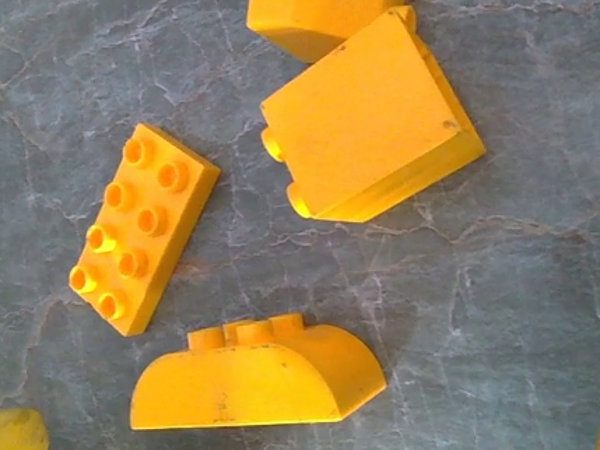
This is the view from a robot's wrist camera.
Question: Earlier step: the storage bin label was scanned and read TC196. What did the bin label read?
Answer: The bin label read TC196.

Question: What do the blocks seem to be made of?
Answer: Hard, smooth plastic

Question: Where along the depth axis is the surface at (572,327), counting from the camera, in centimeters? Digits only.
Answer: 12.6

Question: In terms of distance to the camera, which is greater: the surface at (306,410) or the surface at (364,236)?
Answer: surface at (364,236)

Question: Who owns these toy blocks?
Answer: I can't tell who owns them from the photo.

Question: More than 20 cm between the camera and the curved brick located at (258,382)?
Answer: No

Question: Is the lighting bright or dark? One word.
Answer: Bright

